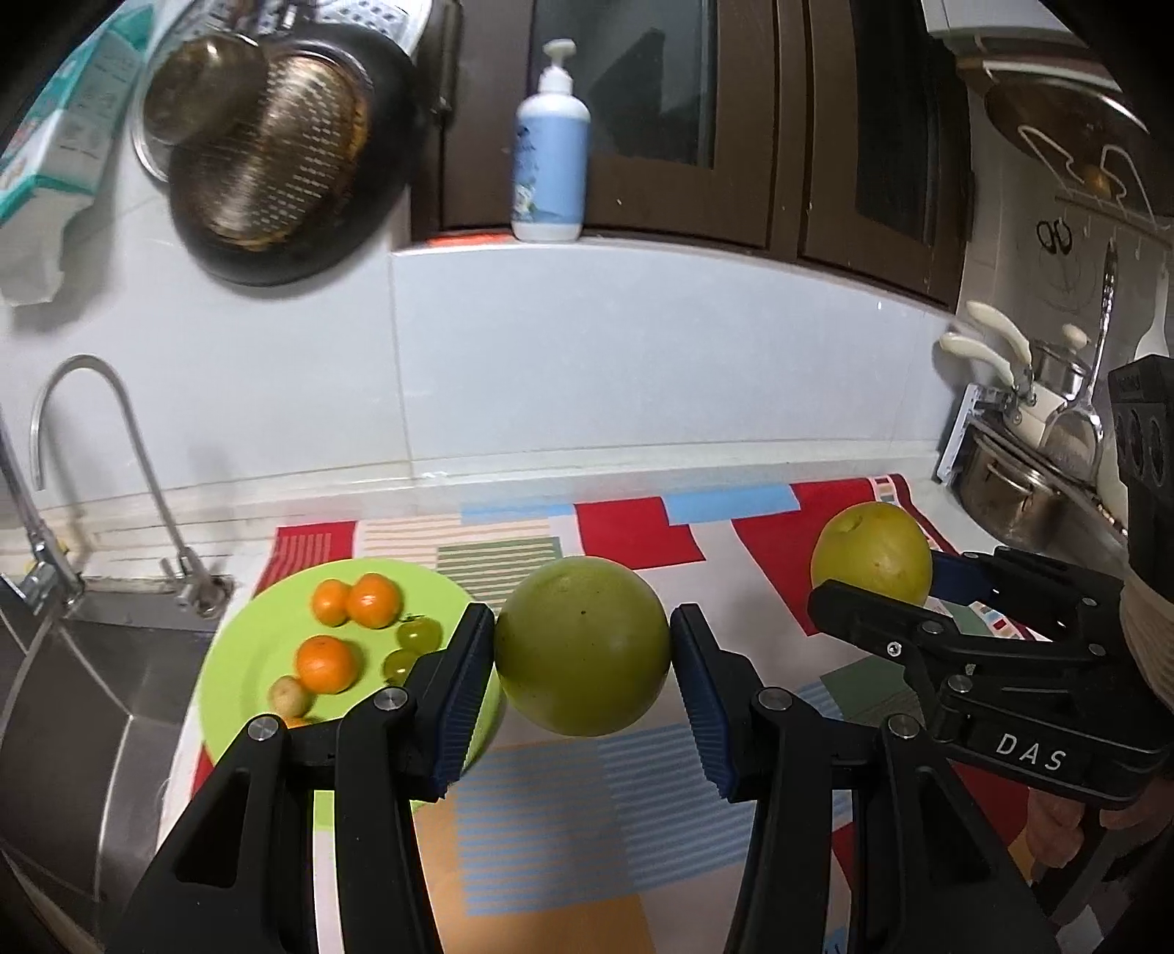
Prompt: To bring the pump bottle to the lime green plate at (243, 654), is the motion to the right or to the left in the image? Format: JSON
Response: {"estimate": "left"}

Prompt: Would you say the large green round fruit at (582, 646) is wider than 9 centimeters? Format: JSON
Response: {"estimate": false}

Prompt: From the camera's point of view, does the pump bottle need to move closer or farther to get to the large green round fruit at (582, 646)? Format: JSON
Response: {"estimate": "closer"}

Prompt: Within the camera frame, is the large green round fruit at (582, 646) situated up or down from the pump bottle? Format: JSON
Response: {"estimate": "down"}

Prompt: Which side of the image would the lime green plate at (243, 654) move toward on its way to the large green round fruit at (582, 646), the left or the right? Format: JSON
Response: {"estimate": "right"}

